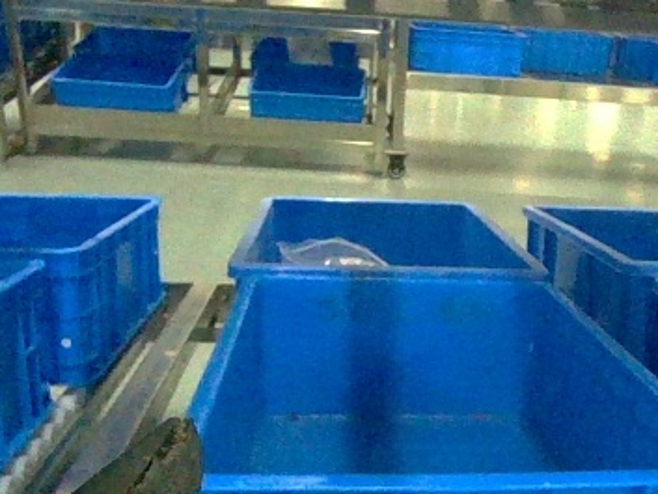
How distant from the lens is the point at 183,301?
3.760 ft

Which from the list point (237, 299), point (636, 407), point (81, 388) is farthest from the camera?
point (81, 388)

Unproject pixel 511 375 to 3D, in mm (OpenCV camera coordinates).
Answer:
(201, 142, 806)

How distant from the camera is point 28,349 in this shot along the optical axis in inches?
31.34

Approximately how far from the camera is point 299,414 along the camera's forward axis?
0.826 metres

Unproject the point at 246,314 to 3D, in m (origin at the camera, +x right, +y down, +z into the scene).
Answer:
(-0.075, 0.063, 0.705)

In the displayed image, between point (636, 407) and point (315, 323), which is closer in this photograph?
point (636, 407)

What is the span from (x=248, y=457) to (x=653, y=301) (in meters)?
0.455

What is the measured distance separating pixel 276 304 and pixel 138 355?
26.6cm

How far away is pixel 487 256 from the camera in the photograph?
3.111ft

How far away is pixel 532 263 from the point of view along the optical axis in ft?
2.775

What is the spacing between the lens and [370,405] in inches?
32.11

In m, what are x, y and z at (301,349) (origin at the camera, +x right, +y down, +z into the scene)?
(-0.029, 0.111, 0.808)

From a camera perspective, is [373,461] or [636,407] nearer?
[636,407]

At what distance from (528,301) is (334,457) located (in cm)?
26.6

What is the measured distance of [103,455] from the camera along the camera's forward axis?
0.748 meters

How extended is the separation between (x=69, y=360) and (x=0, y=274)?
12.1cm

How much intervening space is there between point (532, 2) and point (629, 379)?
502 millimetres

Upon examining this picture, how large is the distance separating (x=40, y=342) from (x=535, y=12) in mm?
664

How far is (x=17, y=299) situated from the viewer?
76.8cm

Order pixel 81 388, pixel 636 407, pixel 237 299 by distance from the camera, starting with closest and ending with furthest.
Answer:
pixel 636 407, pixel 237 299, pixel 81 388

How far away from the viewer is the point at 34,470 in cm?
74.3
